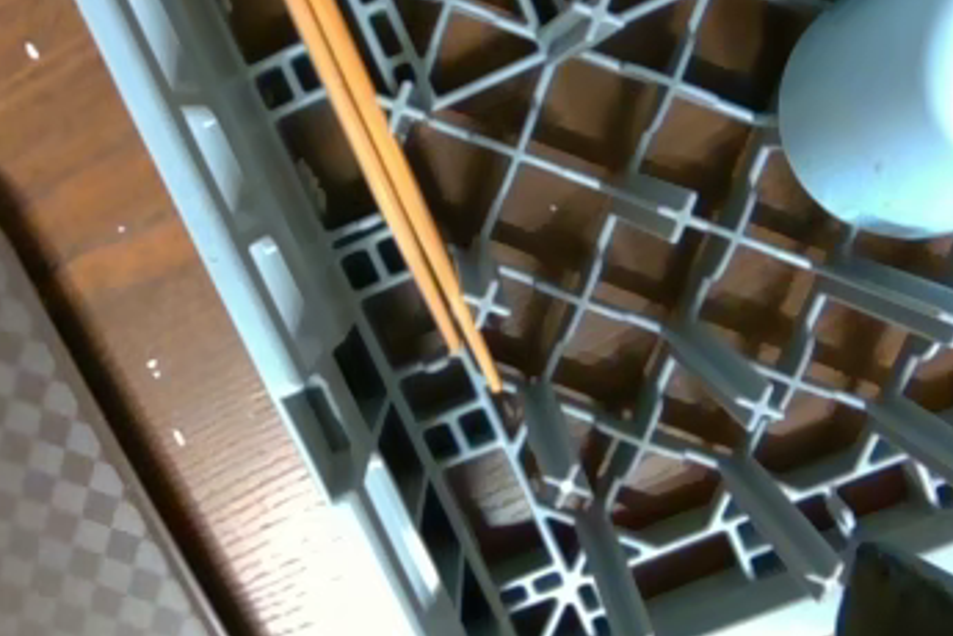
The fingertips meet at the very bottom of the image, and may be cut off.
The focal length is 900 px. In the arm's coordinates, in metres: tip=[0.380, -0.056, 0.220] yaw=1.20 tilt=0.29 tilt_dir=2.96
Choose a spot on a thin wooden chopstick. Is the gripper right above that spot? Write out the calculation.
Thin wooden chopstick: at (426, 275)
Going straight down, the gripper lands at: (423, 309)
Gap right in the image ≈ 0.001 m
Gap up in the image ≈ 0.012 m
Image right, in the arm's axes = (cos(yaw), sin(yaw)) = (cos(1.20), sin(1.20)) = (0.362, 0.932)
Image up, in the arm's axes = (-sin(yaw), cos(yaw)) = (-0.932, 0.362)
Move = gap right * image right + gap up * image up = 0.001 * (0.362, 0.932) + 0.012 * (-0.932, 0.362) = (-0.011, 0.005) m
New position = tip + move = (0.380, -0.056) + (-0.011, 0.005) = (0.369, -0.051) m
Distance to move = sqrt((-0.011)^2 + 0.005^2) = 0.012 m
Lined up (within 0.02 m)? 0.012 < 0.02, so yes
